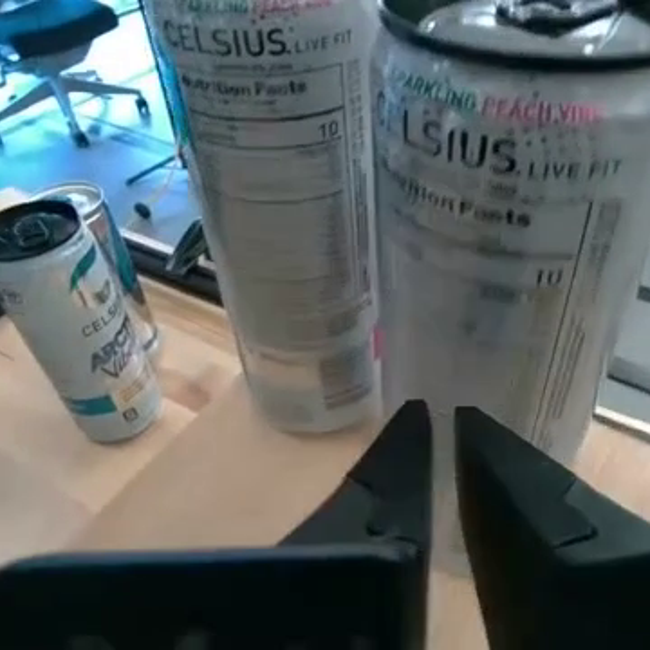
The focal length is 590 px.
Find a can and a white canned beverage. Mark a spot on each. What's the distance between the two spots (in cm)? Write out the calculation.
Can: pixel (38, 259), depth ≈ 29.7 cm
White canned beverage: pixel (268, 62), depth ≈ 12.8 cm
Difference in the image plane ≈ 15.8 cm
Depth difference = 29.7 − 12.8 = 16.9 cm
Straight-line distance = √(difference in the image plane² + depth difference²) = √(15.8² + 16.9²) = 23.1 cm
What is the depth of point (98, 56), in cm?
294.7
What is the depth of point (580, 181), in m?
0.09
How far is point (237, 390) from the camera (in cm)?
23.9
